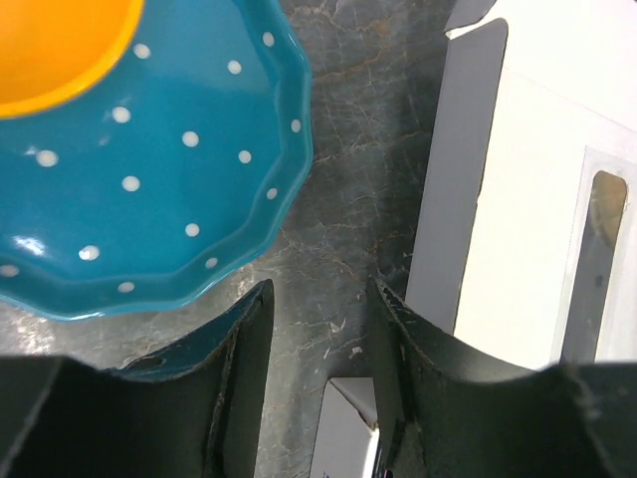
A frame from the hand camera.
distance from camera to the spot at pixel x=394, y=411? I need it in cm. 9.3 cm
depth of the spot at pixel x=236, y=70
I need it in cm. 20.5 cm
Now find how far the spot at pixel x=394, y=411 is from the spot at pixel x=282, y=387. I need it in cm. 16.9 cm
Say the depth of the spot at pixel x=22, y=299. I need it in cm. 16.5 cm
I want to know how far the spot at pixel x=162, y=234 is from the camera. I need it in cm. 19.9 cm
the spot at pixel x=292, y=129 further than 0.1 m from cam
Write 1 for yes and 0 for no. 1
